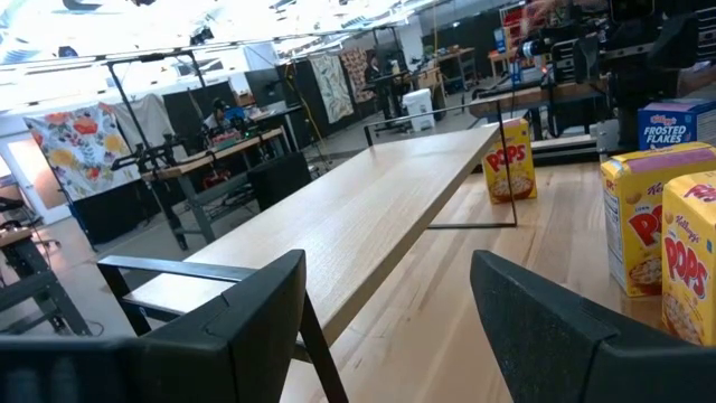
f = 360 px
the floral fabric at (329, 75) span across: 32.1 cm.
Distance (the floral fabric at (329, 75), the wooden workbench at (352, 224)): 414.5 cm.
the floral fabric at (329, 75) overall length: 70.1 cm.
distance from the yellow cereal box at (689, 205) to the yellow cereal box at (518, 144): 34.9 cm.
